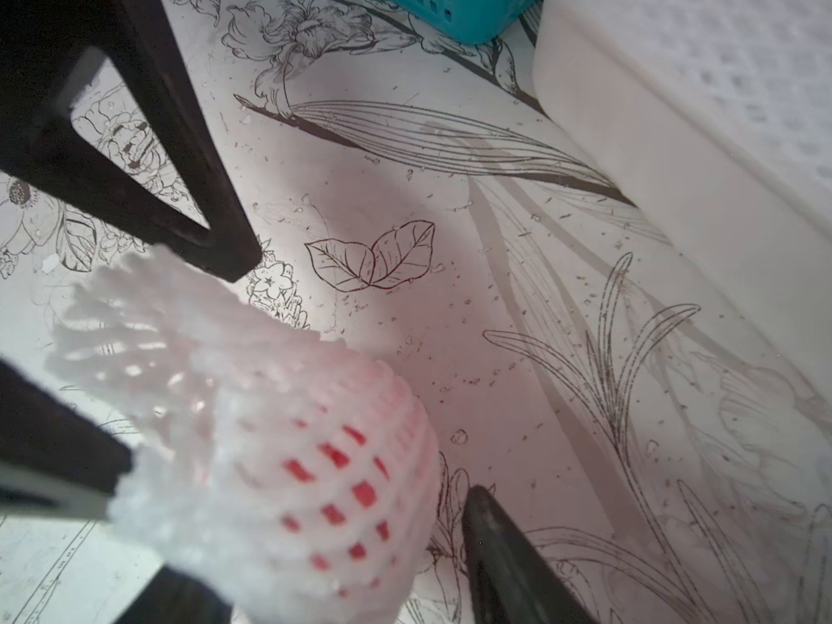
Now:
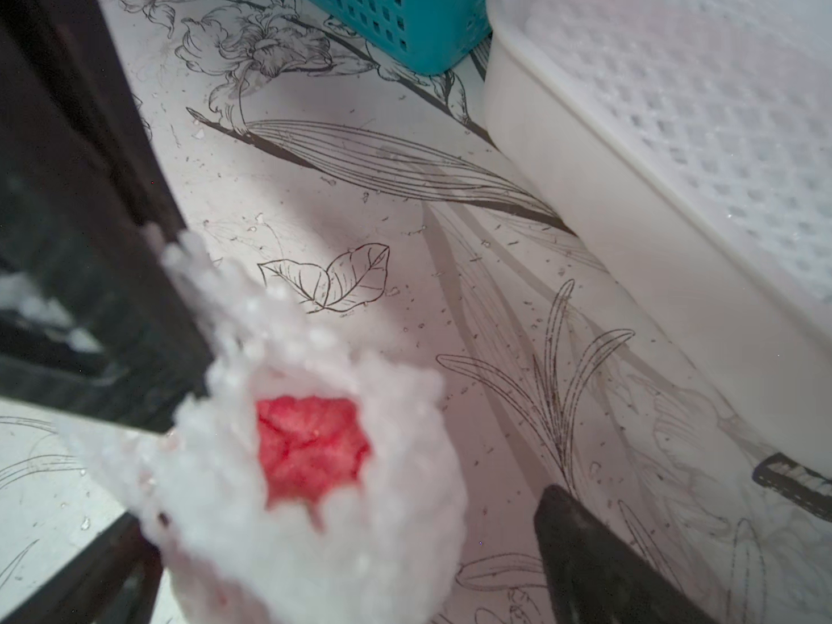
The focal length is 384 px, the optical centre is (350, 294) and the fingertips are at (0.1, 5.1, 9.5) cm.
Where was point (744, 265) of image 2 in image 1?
out of view
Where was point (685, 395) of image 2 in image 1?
[758, 374]
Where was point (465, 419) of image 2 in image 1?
[512, 394]
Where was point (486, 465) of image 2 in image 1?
[535, 439]
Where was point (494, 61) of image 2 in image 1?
[546, 24]
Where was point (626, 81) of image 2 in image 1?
[696, 34]
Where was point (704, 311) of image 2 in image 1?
[783, 283]
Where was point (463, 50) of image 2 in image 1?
[512, 15]
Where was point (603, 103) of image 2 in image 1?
[669, 61]
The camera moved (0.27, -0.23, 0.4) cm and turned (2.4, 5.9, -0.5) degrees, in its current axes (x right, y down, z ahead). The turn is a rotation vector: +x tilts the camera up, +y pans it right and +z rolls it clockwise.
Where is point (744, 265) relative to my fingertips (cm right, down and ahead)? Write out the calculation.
Same point in image 1: out of view, so can't triangulate
Depth: about 10.9 cm
Right of the camera = (x - centre x) * depth / focal length = (744 - 350) * 10.9 / 384 = 11.2 cm
Down from the camera = (y - centre y) * depth / focal length = (265 - 294) * 10.9 / 384 = -0.8 cm
Offset = (right, down, depth) - fingertips = (11.2, -0.8, 10.9) - (0.1, 5.1, 9.5) = (11.1, -5.9, 1.4) cm
Between the fingers? no
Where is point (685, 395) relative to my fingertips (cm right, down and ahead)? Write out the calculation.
Same point in image 1: (758, 374)
Lens distortion: small
Corrected for the turn = (758, 374) rotated by (-2.4, -5.9, 0.5) degrees = (684, 386)
Parallax in y = 386 - 395 = -9 px, too small to triangulate
Depth: about 15.6 cm
Right of the camera: about 13.6 cm
Down from the camera: about 3.9 cm
Offset = (right, down, depth) - fingertips = (13.6, 3.9, 15.6) - (0.1, 5.1, 9.5) = (13.5, -1.2, 6.1) cm
Between the fingers? no
